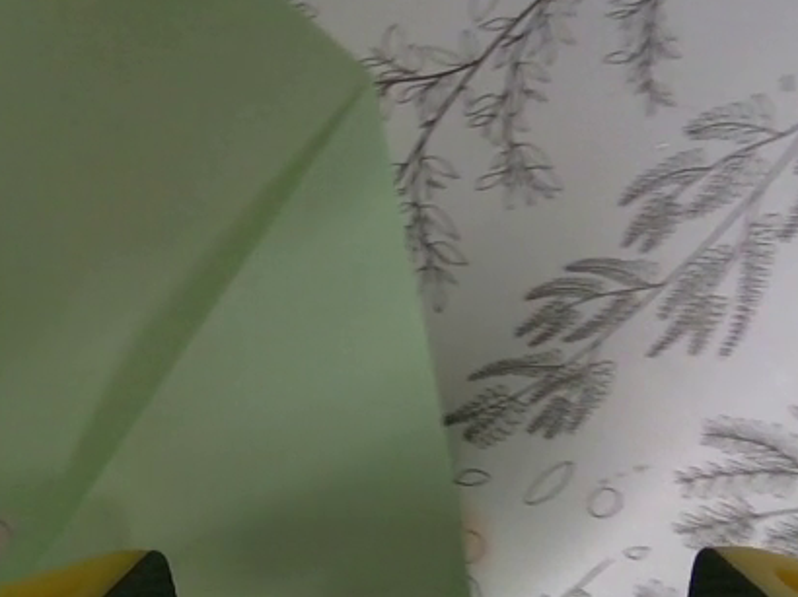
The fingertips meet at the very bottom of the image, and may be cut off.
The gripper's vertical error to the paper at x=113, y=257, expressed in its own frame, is 0.017 m up.
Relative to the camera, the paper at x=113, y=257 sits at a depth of 0.145 m.
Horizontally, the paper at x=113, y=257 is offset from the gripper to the left.
